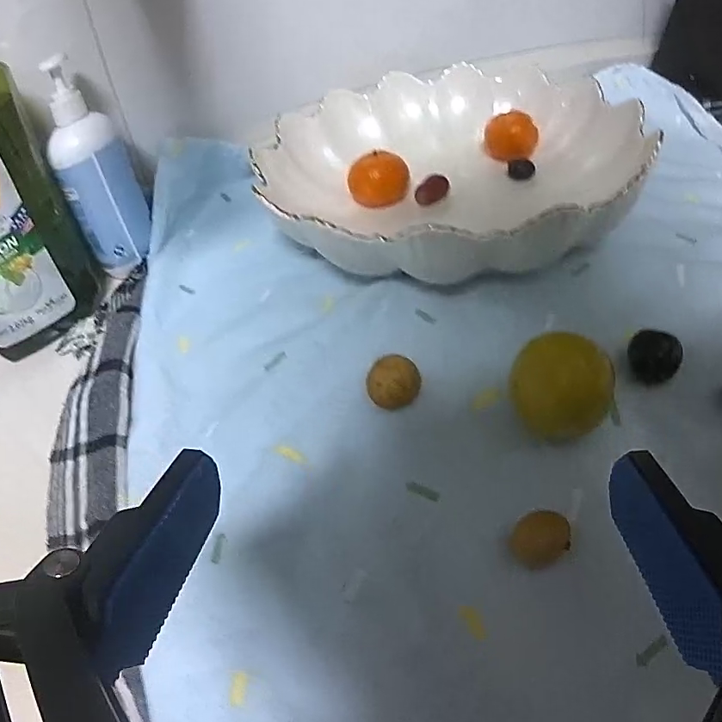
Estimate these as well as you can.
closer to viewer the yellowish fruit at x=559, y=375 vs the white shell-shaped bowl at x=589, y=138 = The yellowish fruit.
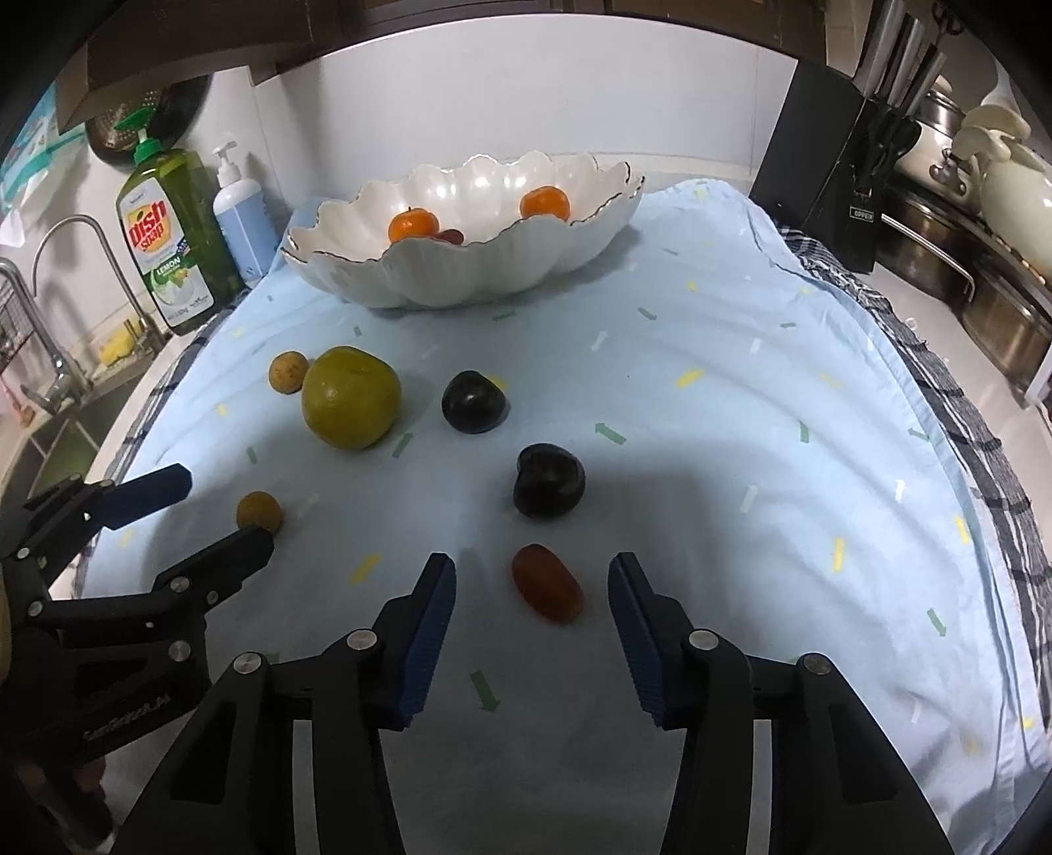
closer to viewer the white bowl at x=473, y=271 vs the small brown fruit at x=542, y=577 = The small brown fruit.
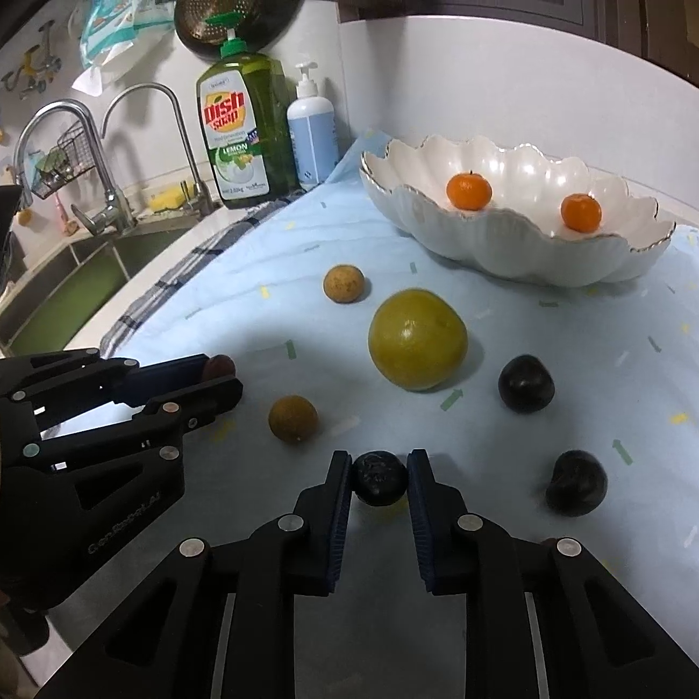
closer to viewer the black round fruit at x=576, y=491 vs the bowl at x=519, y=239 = The black round fruit.
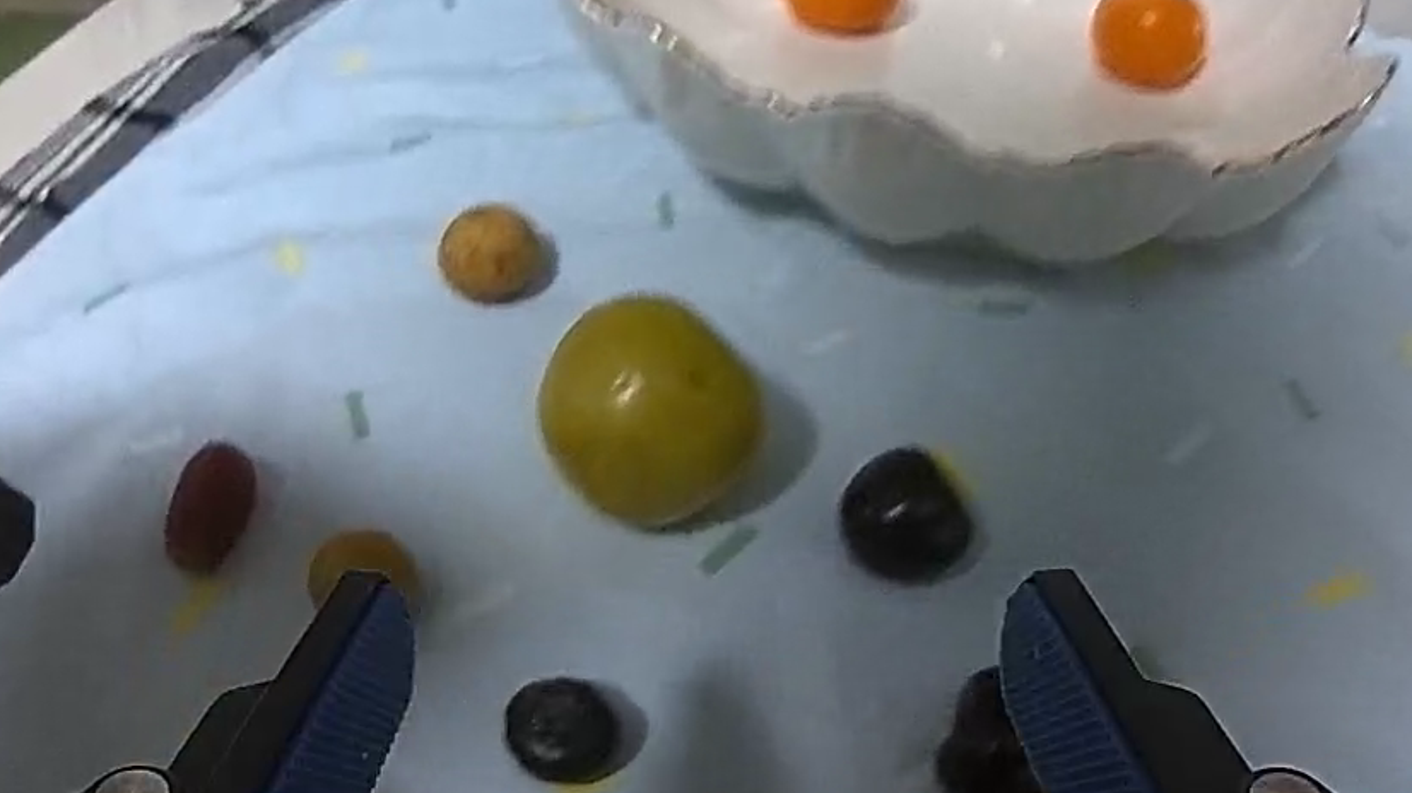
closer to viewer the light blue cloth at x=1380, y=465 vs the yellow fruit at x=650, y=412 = The yellow fruit.
